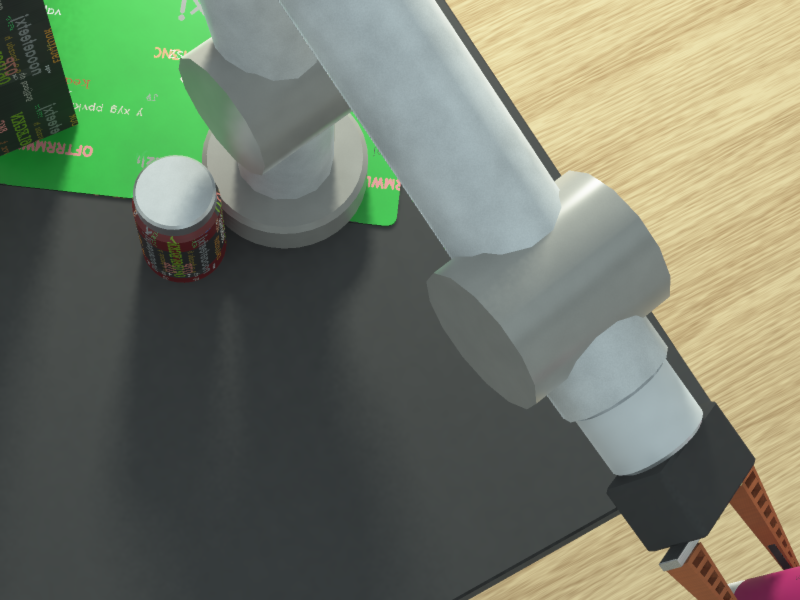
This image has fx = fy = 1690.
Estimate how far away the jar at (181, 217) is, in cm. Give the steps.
True size ≈ 6.3 cm
Endpoints: (137, 229), (221, 208)
Apparent size = √((221 − 137)² + (229 − 208)²) = 87 px
Distance = focal length × true size / apparent size = 1690 × 6.3 / 87 = 122.4 cm
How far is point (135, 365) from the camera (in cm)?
126.8
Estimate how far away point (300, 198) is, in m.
1.285
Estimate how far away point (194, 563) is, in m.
1.213
